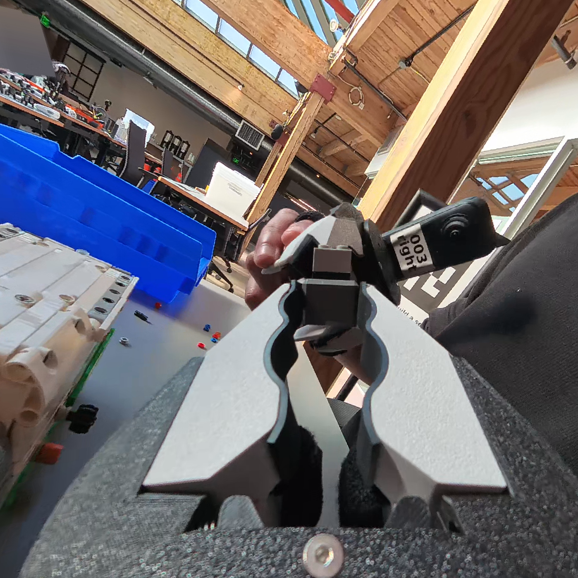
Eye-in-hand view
Find the distance between the surface at (x=167, y=193) and the camera.
The surface at (x=167, y=193) sits about 126 inches away.
Which of the two, the surface at (x=225, y=318) or the surface at (x=261, y=557), is further from the camera?
The surface at (x=225, y=318), I'd say.
Please tell me the depth of the surface at (x=283, y=230) as seen from the camera.
It's roughly 9 inches from the lens.
Looking at this photo, would you say the surface at (x=519, y=112) is nearer to the camera than the surface at (x=204, y=299)?
no
